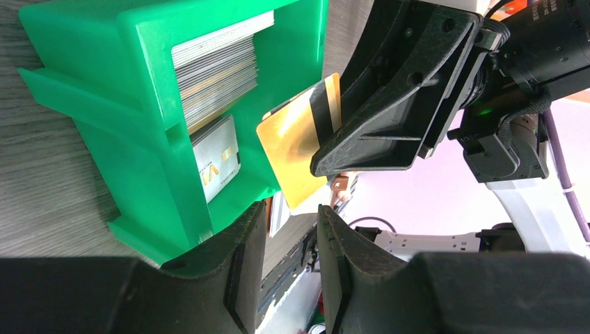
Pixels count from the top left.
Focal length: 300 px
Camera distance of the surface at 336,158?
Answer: ~178 millimeters
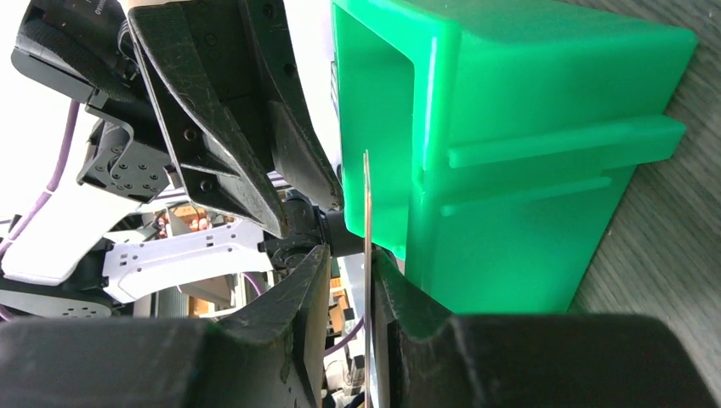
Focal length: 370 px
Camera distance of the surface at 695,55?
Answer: ~95 millimeters
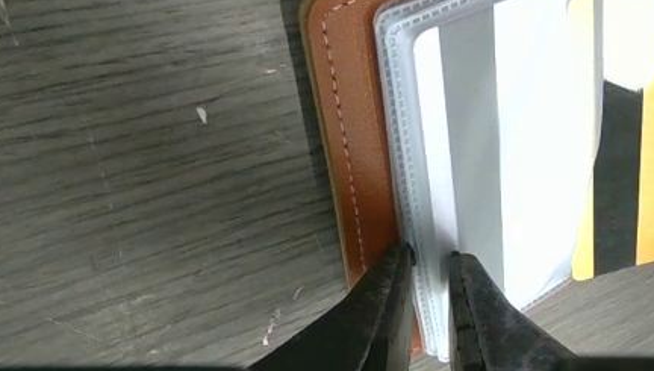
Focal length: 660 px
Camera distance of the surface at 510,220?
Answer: ~148 millimeters
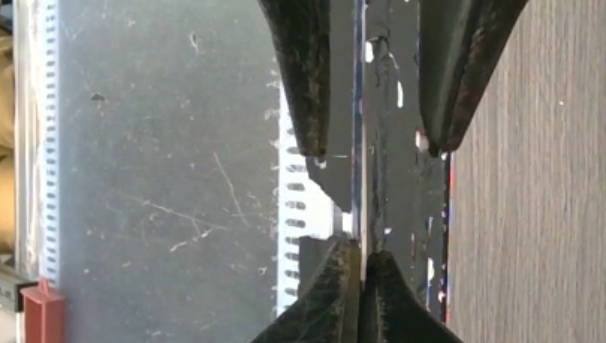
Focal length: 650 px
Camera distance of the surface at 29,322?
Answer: ~655 millimeters
